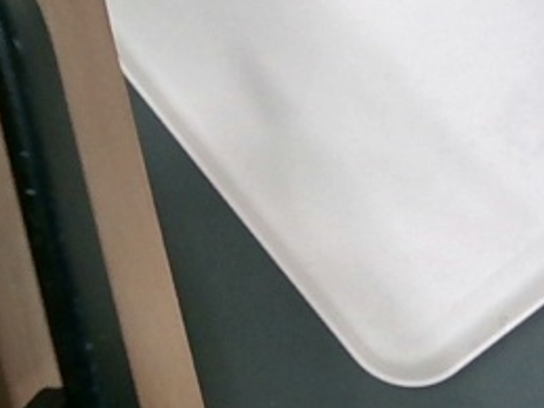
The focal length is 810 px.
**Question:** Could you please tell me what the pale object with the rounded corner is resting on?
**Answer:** It is resting on a dark grey surface.

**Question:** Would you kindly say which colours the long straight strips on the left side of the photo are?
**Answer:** They are light brown and very dark, nearly black.

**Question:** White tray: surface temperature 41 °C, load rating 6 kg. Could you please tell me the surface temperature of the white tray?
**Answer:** The surface temperature of the white tray is 41 °C.

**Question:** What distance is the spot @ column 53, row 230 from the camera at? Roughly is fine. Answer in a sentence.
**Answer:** Looking through the camera, the spot @ column 53, row 230 is about 143 millimeters away.

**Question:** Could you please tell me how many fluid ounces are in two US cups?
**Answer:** 16 fluid ounces

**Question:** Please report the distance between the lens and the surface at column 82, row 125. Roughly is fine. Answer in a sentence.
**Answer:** Along the camera's viewing axis, the surface at column 82, row 125 is 217 millimeters out.

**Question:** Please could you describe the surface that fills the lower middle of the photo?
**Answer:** It is a plain, dark grey surface that looks smooth.

